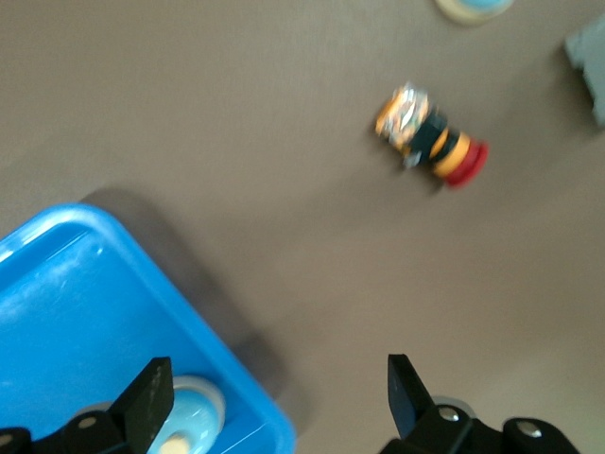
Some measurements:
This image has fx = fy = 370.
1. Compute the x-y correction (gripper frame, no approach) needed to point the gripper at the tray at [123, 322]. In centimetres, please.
Left: 12.8 centimetres and down: 2.6 centimetres.
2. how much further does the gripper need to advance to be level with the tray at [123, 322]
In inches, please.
4.5 inches.
